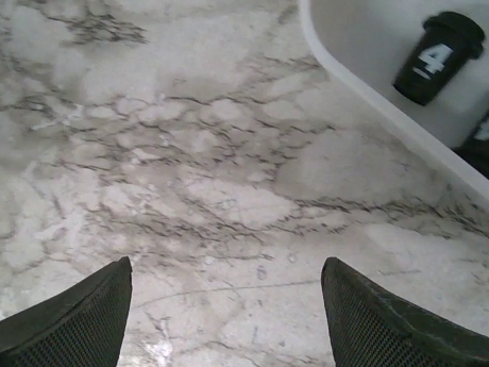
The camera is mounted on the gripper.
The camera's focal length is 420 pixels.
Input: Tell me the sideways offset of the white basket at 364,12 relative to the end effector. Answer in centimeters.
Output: 8.7 centimeters right
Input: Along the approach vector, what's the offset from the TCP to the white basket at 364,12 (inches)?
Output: about 7.2 inches
